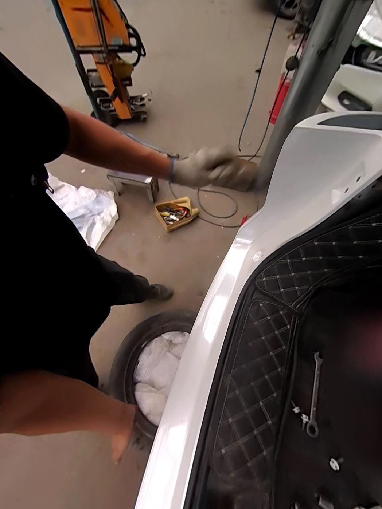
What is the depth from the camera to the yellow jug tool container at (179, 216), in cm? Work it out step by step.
Edges: (161, 225), (197, 208)
True span across the line of sight ≈ 29.7 cm
Span in pixels = √((197 − 161)² + (225 − 208)²) = 40 px
Focal length ≈ 210 px
Distance from the camera = focal length × true span / span in pixels = 210 × 29.7 / 40 = 155.9 cm
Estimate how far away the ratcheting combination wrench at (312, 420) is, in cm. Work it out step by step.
Edges: (316, 352), (312, 437)
True span across the line of sight ≈ 19.2 cm
Span in pixels = √((316 − 312)² + (437 − 352)²) = 85 px
Distance from the camera = focal length × true span / span in pixels = 210 × 19.2 / 85 = 47.4 cm
